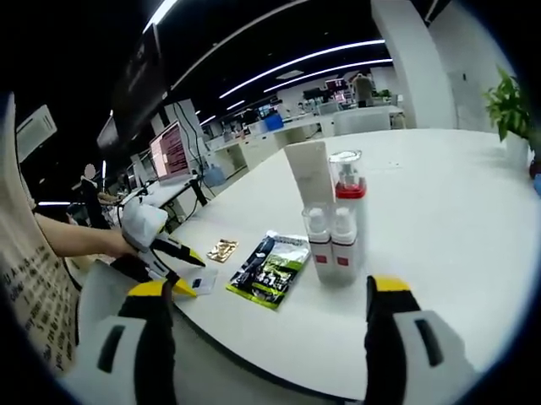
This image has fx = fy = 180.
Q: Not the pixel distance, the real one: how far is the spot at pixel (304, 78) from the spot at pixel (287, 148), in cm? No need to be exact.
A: 593 cm.
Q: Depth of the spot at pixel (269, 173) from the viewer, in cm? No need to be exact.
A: 78 cm.
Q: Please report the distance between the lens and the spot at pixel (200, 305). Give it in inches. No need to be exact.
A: 10 in.
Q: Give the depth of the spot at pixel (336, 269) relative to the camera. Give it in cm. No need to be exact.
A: 21 cm.
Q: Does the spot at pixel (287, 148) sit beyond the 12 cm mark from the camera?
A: Yes.
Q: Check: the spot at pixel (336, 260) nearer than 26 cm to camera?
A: Yes.
